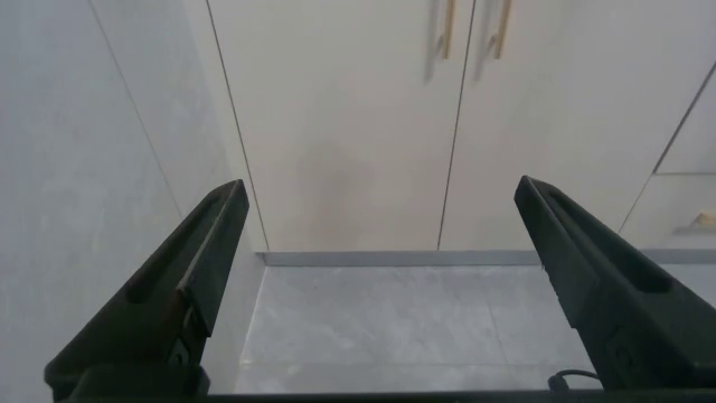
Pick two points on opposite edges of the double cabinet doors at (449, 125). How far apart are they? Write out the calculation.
Actual size ≈ 79.6 cm
Edges: (238, 125), (676, 125)
Size in pixels = 676 − 238 = 438 px
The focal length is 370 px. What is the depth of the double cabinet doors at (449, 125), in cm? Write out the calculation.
Depth = focal length × actual size / size in pixels = 370 × 79.6 / 438 = 67.2 cm
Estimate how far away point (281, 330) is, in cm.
81.5
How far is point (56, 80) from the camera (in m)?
0.35
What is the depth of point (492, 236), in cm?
82.5
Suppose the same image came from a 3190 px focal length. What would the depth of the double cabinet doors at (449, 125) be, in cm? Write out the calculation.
Depth = focal length × actual size / size in pixels = 3190 × 79.6 / 438 = 579.7 cm
